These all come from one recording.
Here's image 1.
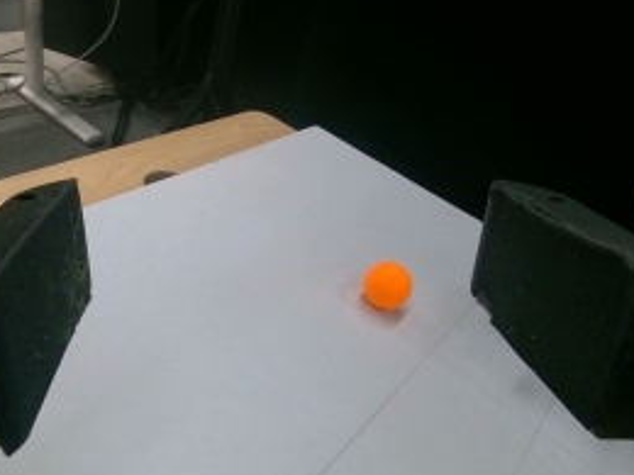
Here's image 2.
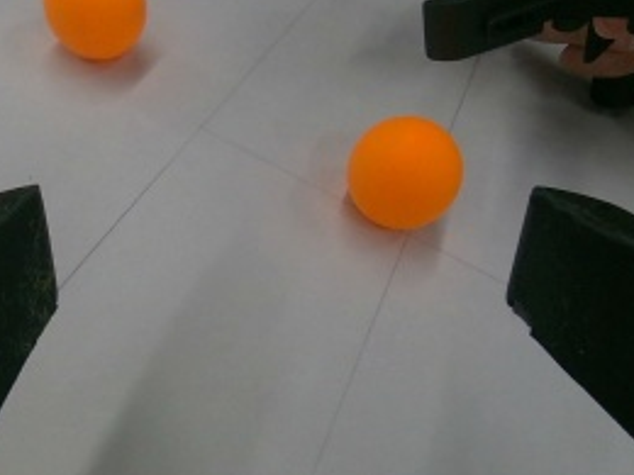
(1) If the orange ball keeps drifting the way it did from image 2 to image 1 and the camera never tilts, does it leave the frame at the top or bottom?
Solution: bottom
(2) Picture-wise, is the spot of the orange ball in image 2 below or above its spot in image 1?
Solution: above
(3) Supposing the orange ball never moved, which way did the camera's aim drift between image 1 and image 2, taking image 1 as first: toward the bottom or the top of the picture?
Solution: the bottom
